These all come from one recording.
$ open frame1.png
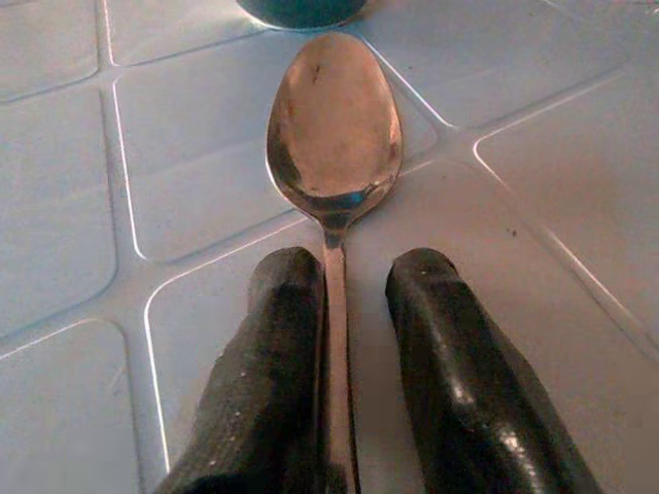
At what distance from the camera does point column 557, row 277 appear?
112 mm
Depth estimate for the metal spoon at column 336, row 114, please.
132 mm
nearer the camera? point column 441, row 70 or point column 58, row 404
Point column 58, row 404
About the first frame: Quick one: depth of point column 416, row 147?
136 mm
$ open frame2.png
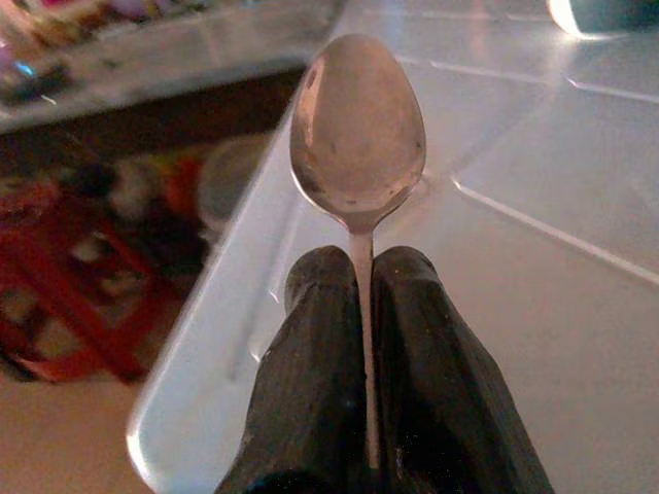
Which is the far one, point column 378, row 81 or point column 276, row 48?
Point column 276, row 48
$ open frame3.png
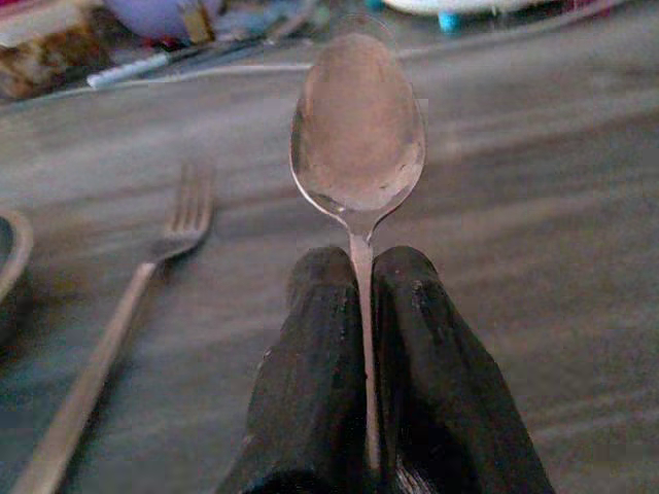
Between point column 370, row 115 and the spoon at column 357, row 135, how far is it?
7 mm
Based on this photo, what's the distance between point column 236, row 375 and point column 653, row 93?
226 mm
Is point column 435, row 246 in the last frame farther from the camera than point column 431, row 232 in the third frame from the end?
Yes
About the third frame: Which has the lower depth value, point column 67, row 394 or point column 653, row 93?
Point column 67, row 394
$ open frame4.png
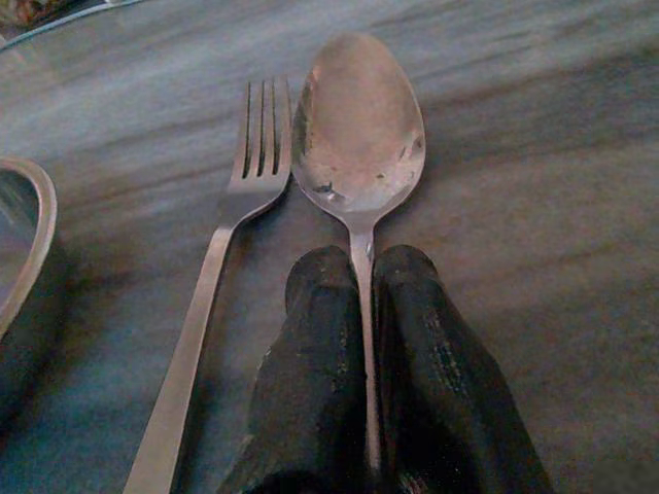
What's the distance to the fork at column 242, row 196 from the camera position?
126 mm
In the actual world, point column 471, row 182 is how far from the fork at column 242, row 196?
67 mm
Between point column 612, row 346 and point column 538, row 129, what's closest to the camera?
Point column 612, row 346
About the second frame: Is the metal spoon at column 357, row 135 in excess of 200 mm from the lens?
No
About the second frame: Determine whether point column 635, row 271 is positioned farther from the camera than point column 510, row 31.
No
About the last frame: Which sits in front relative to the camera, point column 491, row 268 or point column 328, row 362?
Point column 328, row 362
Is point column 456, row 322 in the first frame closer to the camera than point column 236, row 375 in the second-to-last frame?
Yes
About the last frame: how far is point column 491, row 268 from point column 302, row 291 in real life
47 mm
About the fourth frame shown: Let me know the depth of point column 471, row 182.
115 mm
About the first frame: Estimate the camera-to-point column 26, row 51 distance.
174 mm
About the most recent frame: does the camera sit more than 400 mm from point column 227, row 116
No
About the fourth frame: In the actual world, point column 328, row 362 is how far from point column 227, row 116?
130 mm
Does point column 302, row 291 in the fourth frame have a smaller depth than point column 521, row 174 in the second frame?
Yes
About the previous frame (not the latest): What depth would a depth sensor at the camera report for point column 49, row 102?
396 mm
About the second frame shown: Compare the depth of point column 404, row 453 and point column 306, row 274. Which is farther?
Point column 306, row 274
